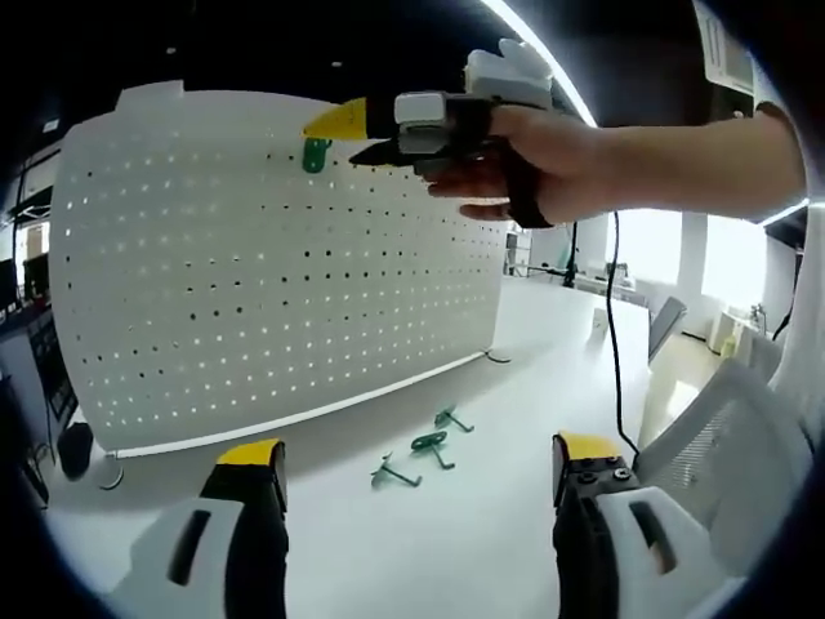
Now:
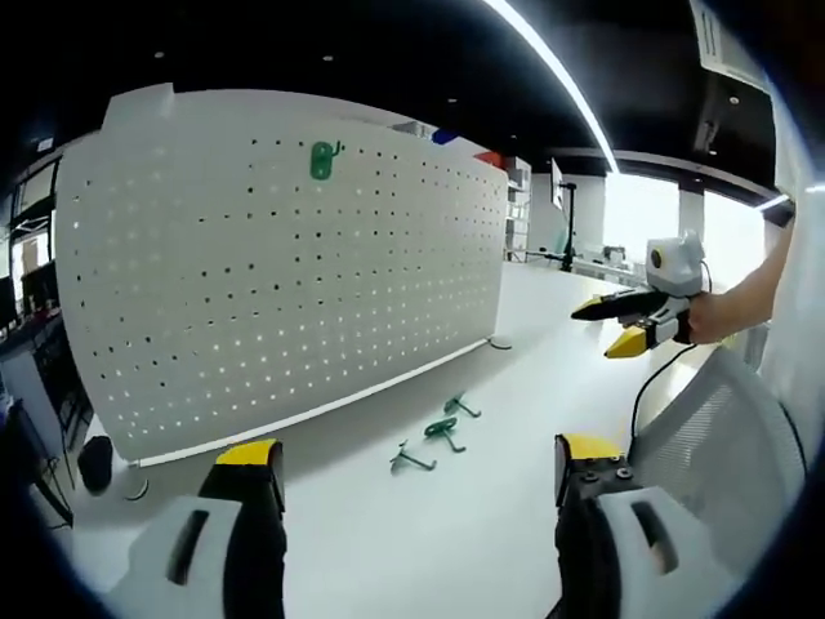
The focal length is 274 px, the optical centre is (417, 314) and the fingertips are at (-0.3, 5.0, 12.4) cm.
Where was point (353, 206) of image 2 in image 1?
[346, 204]
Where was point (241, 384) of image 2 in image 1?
[222, 382]
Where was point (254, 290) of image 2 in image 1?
[243, 284]
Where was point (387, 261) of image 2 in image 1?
[380, 263]
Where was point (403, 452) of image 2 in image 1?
[386, 466]
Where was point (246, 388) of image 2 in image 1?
[227, 387]
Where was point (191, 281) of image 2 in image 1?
[179, 271]
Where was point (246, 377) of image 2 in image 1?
[227, 374]
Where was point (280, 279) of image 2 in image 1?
[269, 274]
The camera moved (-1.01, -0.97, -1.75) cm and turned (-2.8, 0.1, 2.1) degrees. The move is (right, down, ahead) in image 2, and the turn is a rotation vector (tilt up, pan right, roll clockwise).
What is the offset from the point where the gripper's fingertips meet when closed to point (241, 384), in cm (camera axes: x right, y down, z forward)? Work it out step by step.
Same point in image 1: (222, 382)
Lens distortion: too large to triangulate
Depth ≈ 25.5 cm
Right of the camera ≈ -19.8 cm
Down from the camera ≈ 7.9 cm
Offset = (right, down, depth) - fingertips = (-19.8, 7.9, 25.5) - (-0.3, 5.0, 12.4) = (-19.5, 2.9, 13.1) cm
If I closed now, would that point be between the fingertips? no
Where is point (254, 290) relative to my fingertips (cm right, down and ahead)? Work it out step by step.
Same point in image 1: (243, 284)
Lens distortion: too large to triangulate
Depth ≈ 24.6 cm
Right of the camera ≈ -16.8 cm
Down from the camera ≈ -2.5 cm
Offset = (right, down, depth) - fingertips = (-16.8, -2.5, 24.6) - (-0.3, 5.0, 12.4) = (-16.5, -7.5, 12.2) cm
If I closed now, would that point be between the fingertips? no
